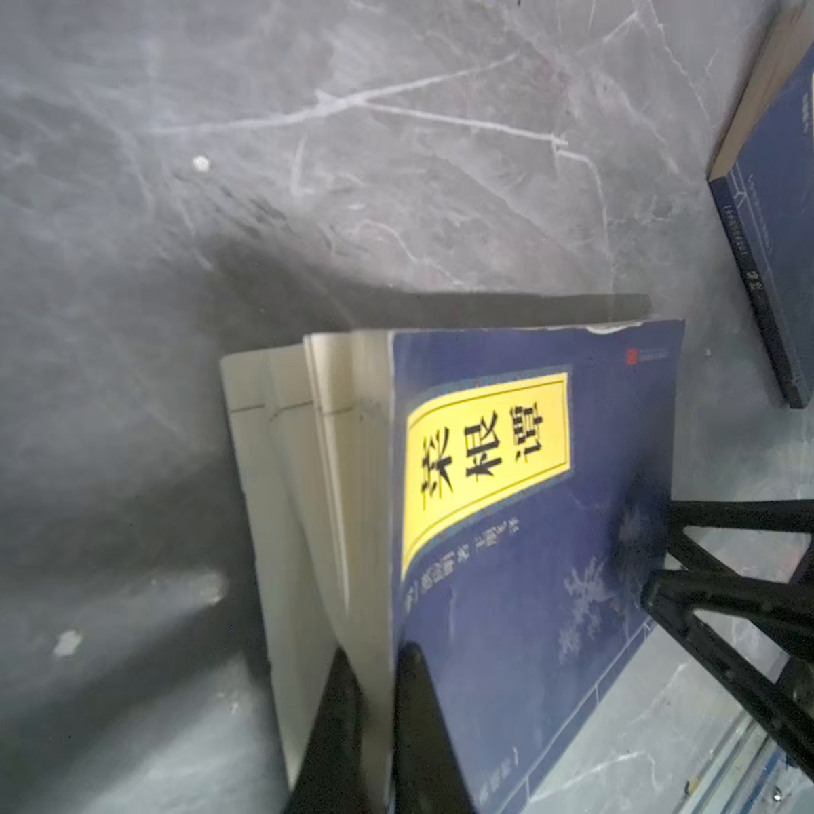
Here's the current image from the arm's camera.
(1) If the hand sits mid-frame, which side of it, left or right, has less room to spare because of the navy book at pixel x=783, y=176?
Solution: right
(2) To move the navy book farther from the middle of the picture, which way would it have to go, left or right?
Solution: right
